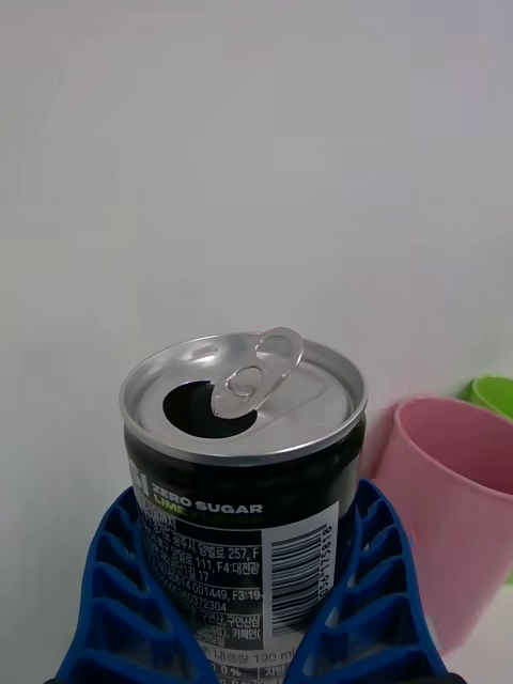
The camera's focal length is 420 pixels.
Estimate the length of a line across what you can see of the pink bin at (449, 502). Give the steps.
Physical size ≈ 25.7 cm
Opposite edges: (437, 398), (437, 642)
Apparent size = 642 − 398 = 244 px
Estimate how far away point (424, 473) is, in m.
0.38
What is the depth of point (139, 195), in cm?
22.7
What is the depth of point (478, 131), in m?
0.37
